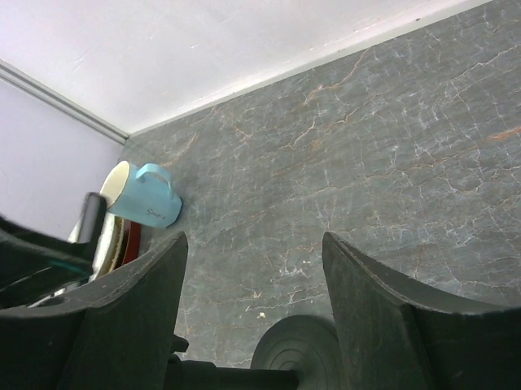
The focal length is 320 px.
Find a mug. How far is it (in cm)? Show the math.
Location: (140, 197)
Opposite edges: (106, 179), (181, 205)
Apparent size = √((181 - 106)² + (205 - 179)²) = 79 px
True size ≈ 12.6 cm
Depth = focal length × true size / apparent size = 320 × 12.6 / 79 = 51.0 cm
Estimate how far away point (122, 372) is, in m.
0.078
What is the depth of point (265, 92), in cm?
52.0
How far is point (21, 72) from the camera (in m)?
0.737
